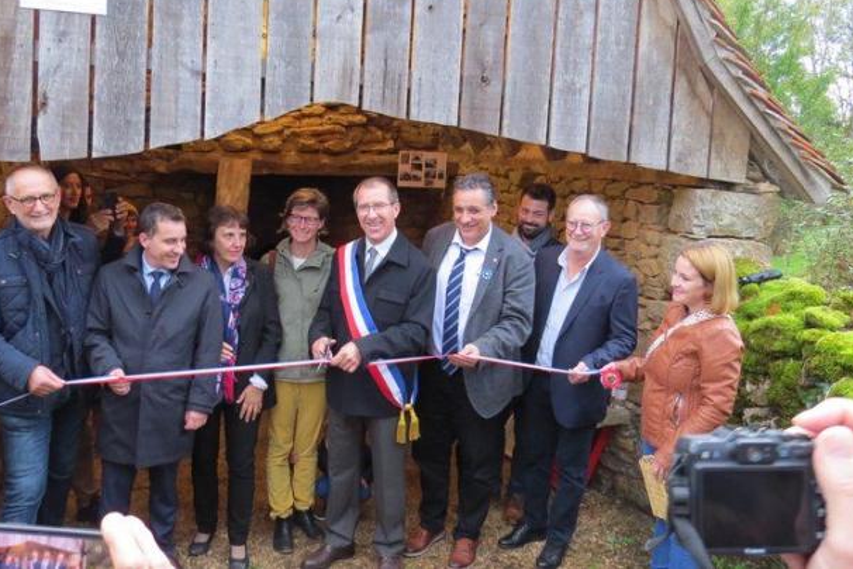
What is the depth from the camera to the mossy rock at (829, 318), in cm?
365.6
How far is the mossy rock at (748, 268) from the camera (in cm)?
441.8
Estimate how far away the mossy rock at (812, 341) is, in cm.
353.5
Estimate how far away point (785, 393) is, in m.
3.62
